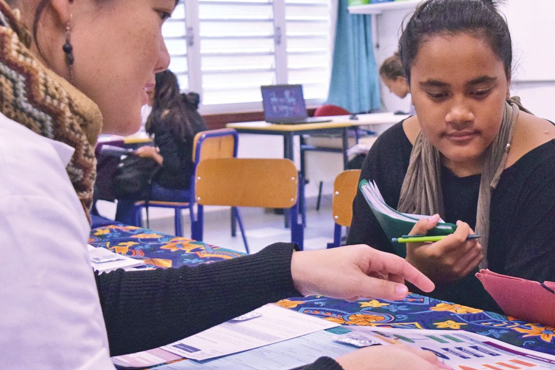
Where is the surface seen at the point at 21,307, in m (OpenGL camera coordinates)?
(-0.19, -0.09, -0.61)

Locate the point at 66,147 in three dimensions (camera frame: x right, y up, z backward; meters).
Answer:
(-0.19, 0.03, -0.75)

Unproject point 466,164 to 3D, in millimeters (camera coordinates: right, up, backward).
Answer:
(392, 42, -1623)

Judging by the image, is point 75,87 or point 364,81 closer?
point 75,87

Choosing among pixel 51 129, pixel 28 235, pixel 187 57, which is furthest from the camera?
pixel 187 57

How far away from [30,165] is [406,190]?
1.13m

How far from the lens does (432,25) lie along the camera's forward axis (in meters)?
1.60

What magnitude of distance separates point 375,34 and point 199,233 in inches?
167

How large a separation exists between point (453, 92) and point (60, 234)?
3.48 ft

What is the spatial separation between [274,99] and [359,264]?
4834 mm

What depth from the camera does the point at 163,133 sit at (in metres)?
4.65

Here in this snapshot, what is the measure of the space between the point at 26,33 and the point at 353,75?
6.20 m

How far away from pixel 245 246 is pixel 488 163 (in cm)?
269

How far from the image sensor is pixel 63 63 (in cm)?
87

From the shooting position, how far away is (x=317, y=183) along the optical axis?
6.93 meters

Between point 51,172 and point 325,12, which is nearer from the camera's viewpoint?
point 51,172

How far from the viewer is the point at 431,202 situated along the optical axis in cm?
162

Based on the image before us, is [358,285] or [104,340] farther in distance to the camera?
[358,285]

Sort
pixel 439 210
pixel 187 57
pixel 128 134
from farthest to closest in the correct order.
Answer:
pixel 187 57 > pixel 439 210 > pixel 128 134

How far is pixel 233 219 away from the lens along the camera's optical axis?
570 cm

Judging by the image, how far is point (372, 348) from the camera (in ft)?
2.81

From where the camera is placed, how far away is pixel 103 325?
675 mm

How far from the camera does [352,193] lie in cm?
259
